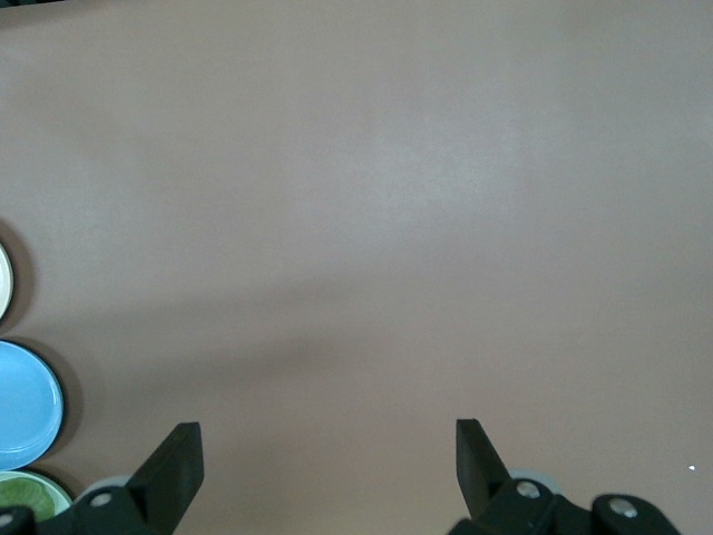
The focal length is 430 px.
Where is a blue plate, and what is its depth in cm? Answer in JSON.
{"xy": [30, 392], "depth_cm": 64.1}
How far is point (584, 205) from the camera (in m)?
0.61
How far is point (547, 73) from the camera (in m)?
0.59
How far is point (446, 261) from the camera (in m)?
0.62
